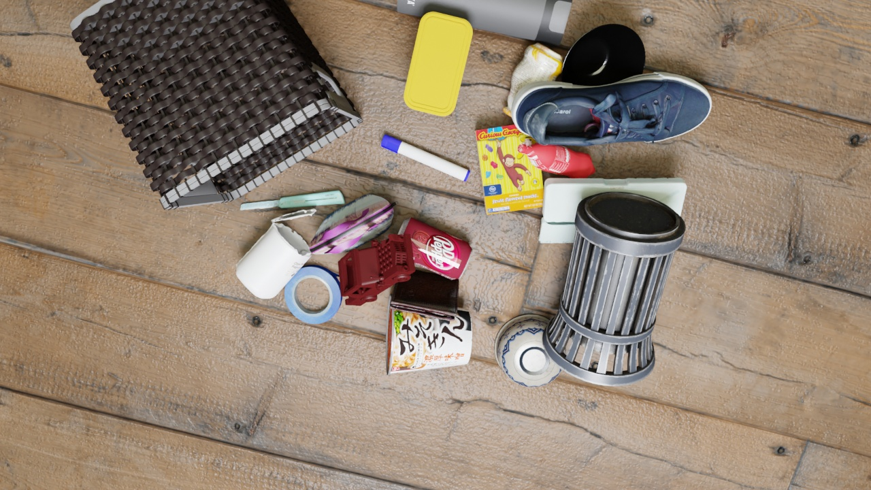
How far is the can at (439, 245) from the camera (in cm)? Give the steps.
Endpoints: (398, 232), (467, 263)
True size ≈ 11.6 cm
Size in pixels = √((467 − 398)² + (263 − 232)²) = 76 px
Focal length ≈ 620 px
Depth = focal length × true size ÷ size in pixels = 620 × 11.6 ÷ 76 = 94.6 cm
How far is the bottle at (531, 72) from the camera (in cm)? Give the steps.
Endpoints: (547, 47), (509, 115)
True size ≈ 11.5 cm
Size in pixels = √((547 − 509)² + (115 − 47)²) = 78 px
Depth = focal length × true size ÷ size in pixels = 620 × 11.5 ÷ 78 = 91.4 cm
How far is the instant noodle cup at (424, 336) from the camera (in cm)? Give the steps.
Endpoints: (386, 341), (471, 341)
True size ≈ 13.2 cm
Size in pixels = 471 − 386 = 85 px
Depth = focal length × true size ÷ size in pixels = 620 × 13.2 ÷ 85 = 96.3 cm
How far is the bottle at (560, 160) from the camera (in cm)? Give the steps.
Endpoints: (518, 150), (594, 168)
True size ≈ 11.4 cm
Size in pixels = √((594 − 518)² + (168 − 150)²) = 78 px
Depth = focal length × true size ÷ size in pixels = 620 × 11.4 ÷ 78 = 90.6 cm
